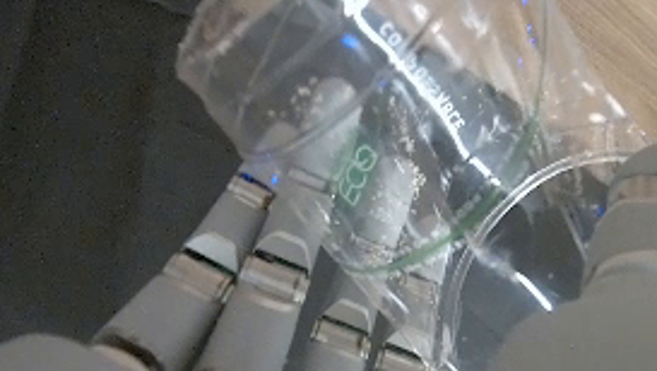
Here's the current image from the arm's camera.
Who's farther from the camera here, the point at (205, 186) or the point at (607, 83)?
The point at (607, 83)
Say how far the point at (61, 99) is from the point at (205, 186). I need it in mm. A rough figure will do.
Around 121 mm
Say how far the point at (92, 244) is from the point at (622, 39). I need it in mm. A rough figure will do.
Around 510 mm
